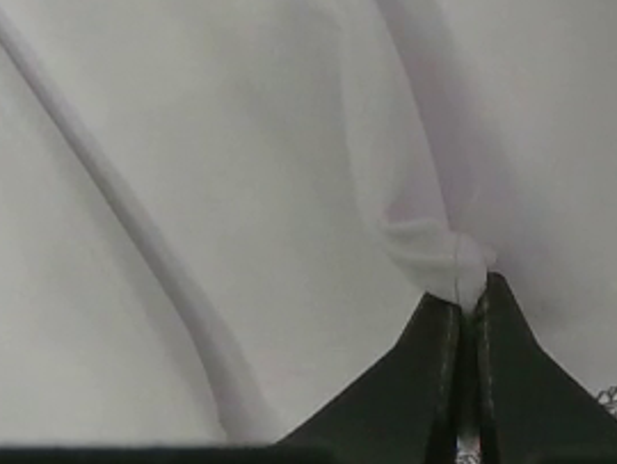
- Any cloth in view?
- yes
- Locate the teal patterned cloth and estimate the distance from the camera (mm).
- I can't see the teal patterned cloth here.
